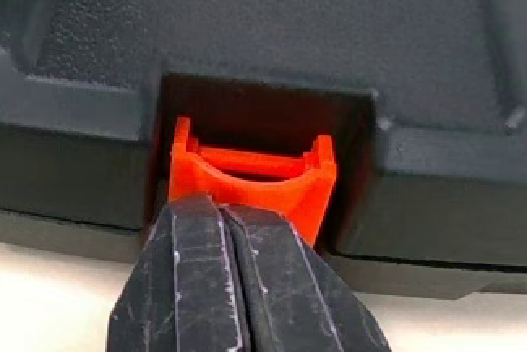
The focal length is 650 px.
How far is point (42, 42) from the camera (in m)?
0.103
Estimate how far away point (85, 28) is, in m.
0.105
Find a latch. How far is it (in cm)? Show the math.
Position in the image: (247, 169)
Endpoints: (169, 171), (333, 191)
Size in the image = √((333 − 169)² + (191 − 171)²) = 165 px
Physical size ≈ 2.5 cm
Distance from the camera = focal length × physical size ÷ size in the image = 650 × 2.5 ÷ 165 = 9.8 cm
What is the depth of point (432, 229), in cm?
10.9
